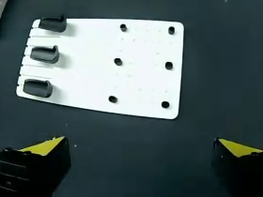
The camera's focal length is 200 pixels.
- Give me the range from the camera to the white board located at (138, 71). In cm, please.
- 30.9 cm
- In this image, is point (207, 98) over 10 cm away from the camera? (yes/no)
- Yes
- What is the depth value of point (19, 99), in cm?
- 34.8 cm
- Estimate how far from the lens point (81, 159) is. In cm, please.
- 31.7 cm
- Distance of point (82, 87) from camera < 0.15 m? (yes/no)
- No
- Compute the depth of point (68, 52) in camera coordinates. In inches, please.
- 13.1 in
